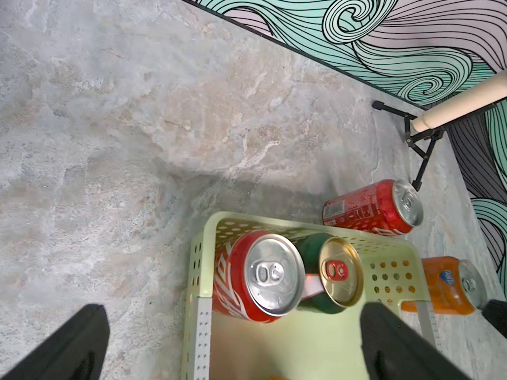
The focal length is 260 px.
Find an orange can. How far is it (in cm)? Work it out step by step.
Location: (454, 279)
Edges: (429, 290), (481, 278)
Size in the image = sqrt((481 - 429)**2 + (290 - 278)**2) = 53 px
Real size ~ 6.7 cm
Depth = focal length * real size / size in the image = 260 * 6.7 / 53 = 32.9 cm
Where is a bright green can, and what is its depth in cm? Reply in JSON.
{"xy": [333, 289], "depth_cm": 21.9}
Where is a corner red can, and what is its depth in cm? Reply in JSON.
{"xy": [383, 208], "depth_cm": 30.9}
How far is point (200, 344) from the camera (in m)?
0.189
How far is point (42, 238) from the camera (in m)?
0.236
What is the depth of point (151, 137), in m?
0.315
